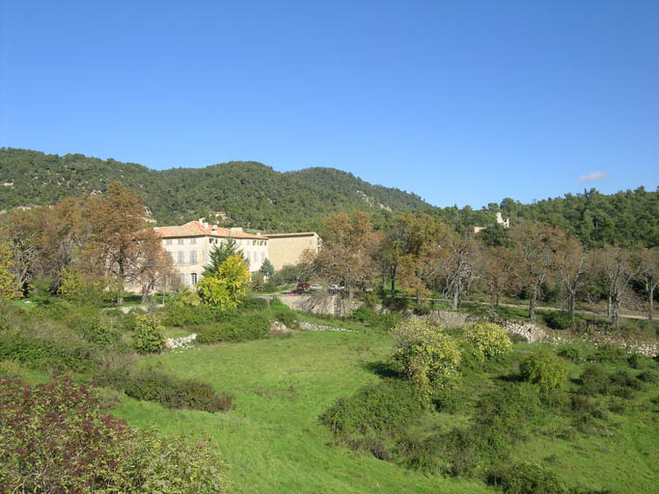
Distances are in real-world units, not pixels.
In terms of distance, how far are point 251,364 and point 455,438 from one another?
38.2ft

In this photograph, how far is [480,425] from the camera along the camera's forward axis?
47.8ft

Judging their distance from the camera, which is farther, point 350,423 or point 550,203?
point 550,203

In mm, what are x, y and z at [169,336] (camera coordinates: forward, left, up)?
(26844, 9993, -5569)

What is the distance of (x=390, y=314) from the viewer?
36.0m

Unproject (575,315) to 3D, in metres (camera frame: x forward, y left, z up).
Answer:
(33.12, -18.94, -5.24)

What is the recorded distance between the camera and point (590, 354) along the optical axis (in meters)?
24.8

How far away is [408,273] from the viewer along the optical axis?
36125mm

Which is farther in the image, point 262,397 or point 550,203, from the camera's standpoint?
point 550,203

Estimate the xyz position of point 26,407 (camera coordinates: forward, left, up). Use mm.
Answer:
(8688, 6118, -3244)

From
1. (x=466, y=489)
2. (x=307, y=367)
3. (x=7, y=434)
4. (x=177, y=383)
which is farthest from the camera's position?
(x=307, y=367)

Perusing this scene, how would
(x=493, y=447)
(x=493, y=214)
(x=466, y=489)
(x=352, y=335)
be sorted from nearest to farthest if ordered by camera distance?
(x=466, y=489) < (x=493, y=447) < (x=352, y=335) < (x=493, y=214)

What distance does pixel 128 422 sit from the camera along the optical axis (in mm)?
13531

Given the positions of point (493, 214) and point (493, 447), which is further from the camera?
point (493, 214)

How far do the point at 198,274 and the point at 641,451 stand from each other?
4085 cm

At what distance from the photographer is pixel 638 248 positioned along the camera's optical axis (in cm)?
3875

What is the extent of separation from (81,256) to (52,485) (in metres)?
31.6

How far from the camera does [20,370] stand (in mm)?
16328

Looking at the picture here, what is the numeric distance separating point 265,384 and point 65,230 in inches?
1134

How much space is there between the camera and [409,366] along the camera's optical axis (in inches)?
750

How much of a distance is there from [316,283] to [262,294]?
5.43m

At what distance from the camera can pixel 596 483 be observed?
11.6 meters

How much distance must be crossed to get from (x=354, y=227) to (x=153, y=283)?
62.4 feet
